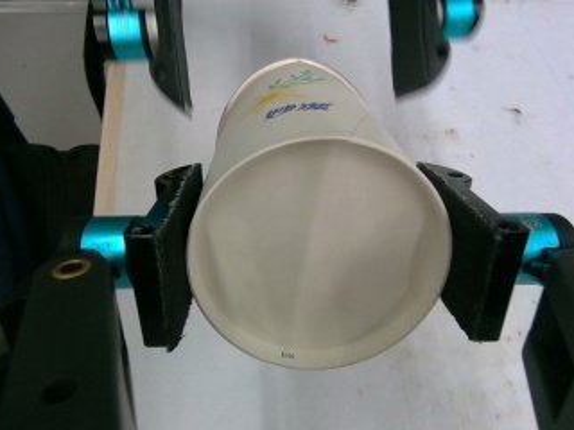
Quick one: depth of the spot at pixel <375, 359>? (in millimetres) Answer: 189 mm
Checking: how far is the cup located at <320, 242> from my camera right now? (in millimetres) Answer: 78 mm
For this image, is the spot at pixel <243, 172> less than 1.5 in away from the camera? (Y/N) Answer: N
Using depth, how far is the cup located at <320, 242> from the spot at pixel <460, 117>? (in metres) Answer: 0.220 m
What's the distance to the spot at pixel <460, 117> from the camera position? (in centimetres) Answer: 25.7 cm
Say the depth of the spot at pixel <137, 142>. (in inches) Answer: 9.4 in
